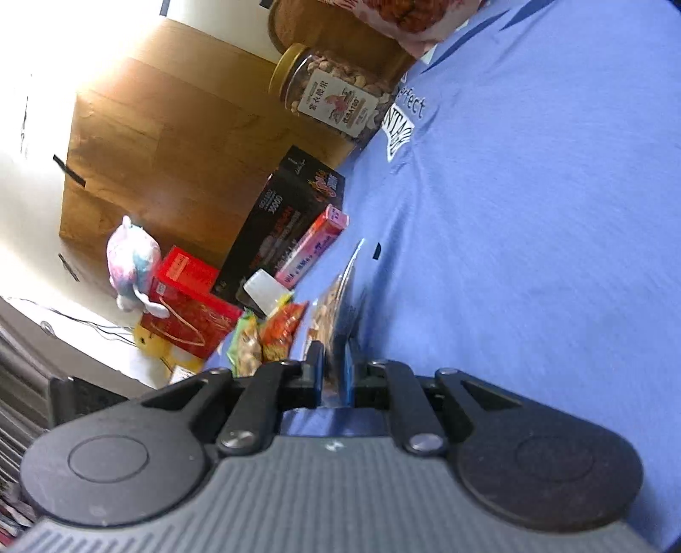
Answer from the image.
Input: Do you think point (490,94) or point (374,74) is closer to the camera?
Output: point (490,94)
Input: Figure out the depth difference between point (261,61) and the closer point (261,487)
Answer in centimeters. Digits only.
Output: 35.8
Input: Looking at this photo, what's the depth of point (522,265) (centimeters)? Digits only.
Output: 10.6
Input: In the actual world, point (490,94) is how far from point (509,488) (centimeters)? Digits only.
Output: 20.4
Input: Guess how far point (509,488) is from the lens. Answer in centimeters. Digits only.
Output: 3.7
Input: Could you tell me how far apart point (261,487) and point (204,176) really are (centimeters)? Digits only.
Output: 58.1
Input: What's the camera depth reading for point (204,176) (centimeters)? Digits only.
Output: 53.5
Input: Estimate the real-world distance between point (374,74) and point (522,265). Answer in centimeters. Digits only.
Output: 37.8
